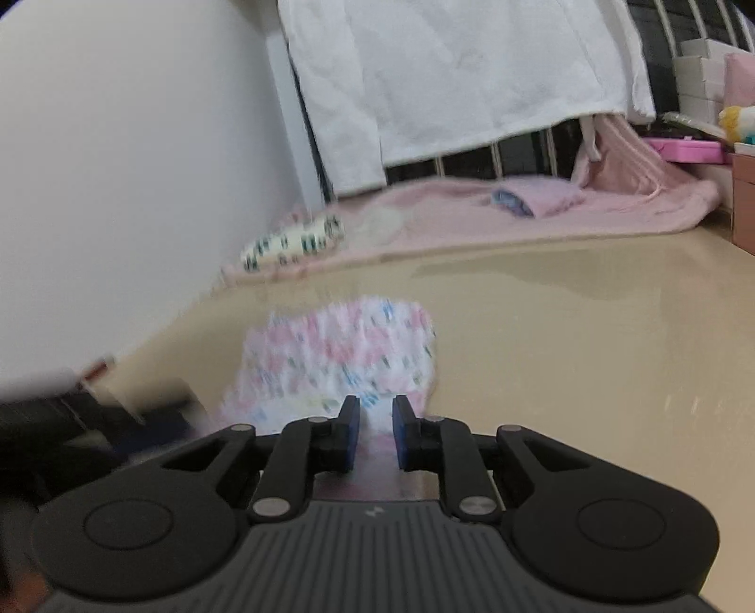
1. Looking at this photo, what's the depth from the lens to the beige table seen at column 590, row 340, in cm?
about 22.0 cm
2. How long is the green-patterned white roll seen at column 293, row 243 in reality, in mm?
about 183 mm
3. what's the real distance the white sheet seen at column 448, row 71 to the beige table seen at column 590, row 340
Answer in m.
about 0.632 m
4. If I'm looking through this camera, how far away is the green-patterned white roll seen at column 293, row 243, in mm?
about 533 mm
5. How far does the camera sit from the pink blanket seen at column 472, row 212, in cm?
about 57.0 cm
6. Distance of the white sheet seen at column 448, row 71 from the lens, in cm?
about 57.8 cm
